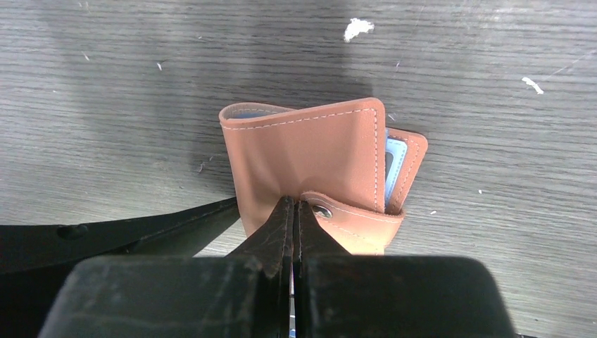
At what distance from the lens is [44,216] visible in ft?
0.66

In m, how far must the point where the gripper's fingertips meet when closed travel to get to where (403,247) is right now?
0.07

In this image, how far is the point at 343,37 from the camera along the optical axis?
9.8 cm

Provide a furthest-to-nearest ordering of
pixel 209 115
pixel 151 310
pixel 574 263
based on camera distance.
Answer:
pixel 574 263 > pixel 209 115 > pixel 151 310

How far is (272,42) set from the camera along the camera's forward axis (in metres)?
0.10

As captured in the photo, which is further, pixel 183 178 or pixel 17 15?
pixel 183 178

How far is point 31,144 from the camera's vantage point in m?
0.16

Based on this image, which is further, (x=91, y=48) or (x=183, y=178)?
(x=183, y=178)

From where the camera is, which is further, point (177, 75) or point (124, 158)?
point (124, 158)

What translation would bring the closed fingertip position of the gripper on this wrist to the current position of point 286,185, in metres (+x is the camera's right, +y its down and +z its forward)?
(-0.003, -0.010, -0.014)

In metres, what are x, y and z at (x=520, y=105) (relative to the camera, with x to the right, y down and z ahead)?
(0.076, -0.022, 0.103)

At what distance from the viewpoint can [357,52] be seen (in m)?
0.10

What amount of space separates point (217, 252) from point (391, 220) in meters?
0.12

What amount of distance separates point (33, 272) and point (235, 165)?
0.250ft

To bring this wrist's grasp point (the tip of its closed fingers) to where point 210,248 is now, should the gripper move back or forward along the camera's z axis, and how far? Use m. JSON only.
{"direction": "forward", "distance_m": 0.045}

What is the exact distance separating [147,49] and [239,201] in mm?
74

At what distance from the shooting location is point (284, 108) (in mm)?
117

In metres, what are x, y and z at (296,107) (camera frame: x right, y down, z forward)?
(-0.001, -0.024, 0.117)

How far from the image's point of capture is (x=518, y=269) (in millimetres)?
160

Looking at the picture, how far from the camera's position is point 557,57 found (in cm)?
9.2

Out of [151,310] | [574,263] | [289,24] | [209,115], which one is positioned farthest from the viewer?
[574,263]

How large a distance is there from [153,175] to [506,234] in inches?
7.00

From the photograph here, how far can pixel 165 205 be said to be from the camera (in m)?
0.17

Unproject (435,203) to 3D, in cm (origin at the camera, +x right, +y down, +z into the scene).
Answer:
(6.2, 1.5, 13.9)

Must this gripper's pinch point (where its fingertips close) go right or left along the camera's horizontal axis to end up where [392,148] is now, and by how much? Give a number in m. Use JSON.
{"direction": "right", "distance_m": 0.040}

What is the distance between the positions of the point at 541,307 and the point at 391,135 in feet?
0.52

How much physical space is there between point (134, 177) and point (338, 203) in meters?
0.11
